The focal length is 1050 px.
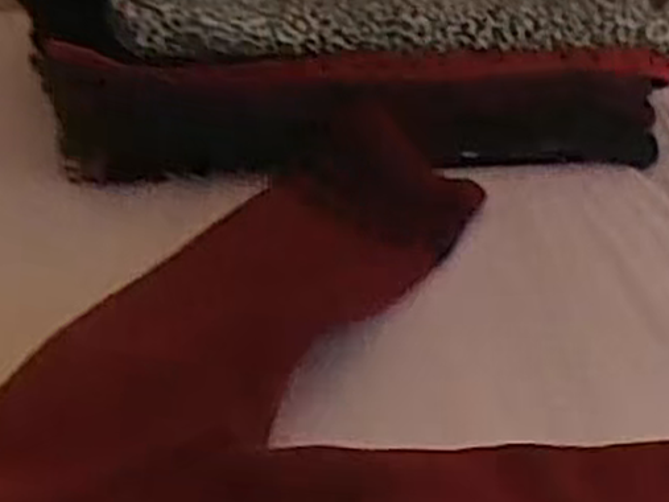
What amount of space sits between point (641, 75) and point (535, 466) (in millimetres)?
382

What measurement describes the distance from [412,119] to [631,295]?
7.99 inches

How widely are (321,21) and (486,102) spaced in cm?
13.7

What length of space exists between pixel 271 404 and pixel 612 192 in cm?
36.1

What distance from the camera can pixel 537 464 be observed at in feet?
1.742

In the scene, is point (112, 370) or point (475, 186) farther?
point (475, 186)

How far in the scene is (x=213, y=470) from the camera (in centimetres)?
50.3

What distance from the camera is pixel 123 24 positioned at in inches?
28.58

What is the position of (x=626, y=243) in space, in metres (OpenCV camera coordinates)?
(0.207, -0.005, 0.740)

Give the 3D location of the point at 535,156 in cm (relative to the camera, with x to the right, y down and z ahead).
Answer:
(15.4, -7.2, 80.0)

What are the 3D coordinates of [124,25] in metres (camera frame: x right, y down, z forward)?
(-0.145, -0.155, 0.729)

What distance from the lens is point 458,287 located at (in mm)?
687

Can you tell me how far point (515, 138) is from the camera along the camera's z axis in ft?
2.594

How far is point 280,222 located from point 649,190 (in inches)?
11.87

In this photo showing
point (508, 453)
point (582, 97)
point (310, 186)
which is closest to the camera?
point (508, 453)

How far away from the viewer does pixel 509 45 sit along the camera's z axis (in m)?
0.758

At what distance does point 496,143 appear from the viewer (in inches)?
31.14

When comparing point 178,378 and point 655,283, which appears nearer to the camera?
point 178,378

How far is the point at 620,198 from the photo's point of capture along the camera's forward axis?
30.81 inches

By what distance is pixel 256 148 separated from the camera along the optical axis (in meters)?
0.770

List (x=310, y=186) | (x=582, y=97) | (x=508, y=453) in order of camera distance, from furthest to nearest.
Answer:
(x=582, y=97)
(x=310, y=186)
(x=508, y=453)

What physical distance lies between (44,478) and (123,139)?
0.323m

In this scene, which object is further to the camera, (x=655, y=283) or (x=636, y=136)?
(x=636, y=136)
